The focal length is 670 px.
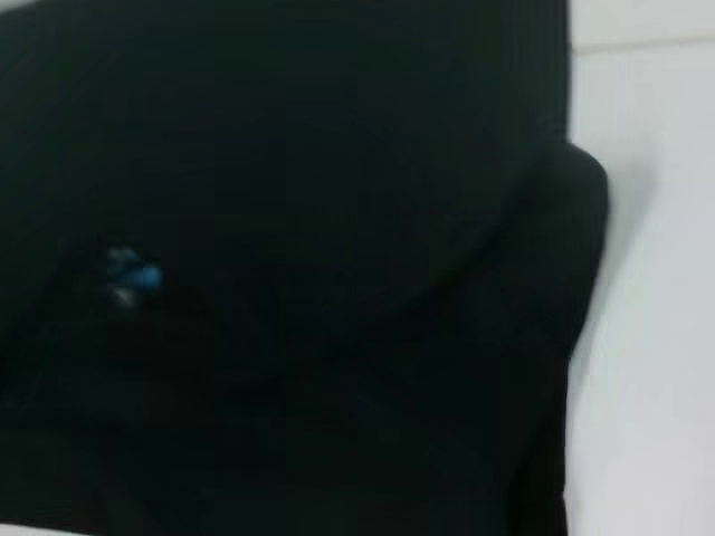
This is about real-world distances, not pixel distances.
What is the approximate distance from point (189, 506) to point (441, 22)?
0.970ft

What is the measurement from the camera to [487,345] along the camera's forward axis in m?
0.309

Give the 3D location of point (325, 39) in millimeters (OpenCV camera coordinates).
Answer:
(-24, -144, 425)

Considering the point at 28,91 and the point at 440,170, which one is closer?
the point at 440,170

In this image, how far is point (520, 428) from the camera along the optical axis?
0.290m

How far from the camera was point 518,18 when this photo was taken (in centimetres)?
37.6

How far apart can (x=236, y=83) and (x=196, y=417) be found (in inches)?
8.51

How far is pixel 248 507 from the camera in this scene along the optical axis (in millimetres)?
319

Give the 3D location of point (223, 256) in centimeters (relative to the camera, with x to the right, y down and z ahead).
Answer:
(-8.0, -0.8, 38.5)

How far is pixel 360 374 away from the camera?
32.6 cm

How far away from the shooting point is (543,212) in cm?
32.4

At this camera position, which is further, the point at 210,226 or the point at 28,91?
the point at 28,91

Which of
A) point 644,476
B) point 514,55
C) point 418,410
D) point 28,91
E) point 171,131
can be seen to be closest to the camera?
point 644,476

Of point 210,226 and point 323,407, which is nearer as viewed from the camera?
point 323,407

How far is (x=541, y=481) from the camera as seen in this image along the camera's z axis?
279 mm

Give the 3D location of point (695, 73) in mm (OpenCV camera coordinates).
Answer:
(157, -94, 325)

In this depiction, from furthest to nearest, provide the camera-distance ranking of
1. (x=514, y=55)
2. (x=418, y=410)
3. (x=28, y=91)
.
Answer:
1. (x=28, y=91)
2. (x=514, y=55)
3. (x=418, y=410)

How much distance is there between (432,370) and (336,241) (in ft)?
0.296

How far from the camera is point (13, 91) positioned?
52.5 cm

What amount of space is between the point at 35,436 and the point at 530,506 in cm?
27.1

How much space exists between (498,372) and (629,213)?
94mm

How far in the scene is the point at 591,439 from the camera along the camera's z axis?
27.8cm

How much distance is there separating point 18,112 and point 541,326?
16.60 inches
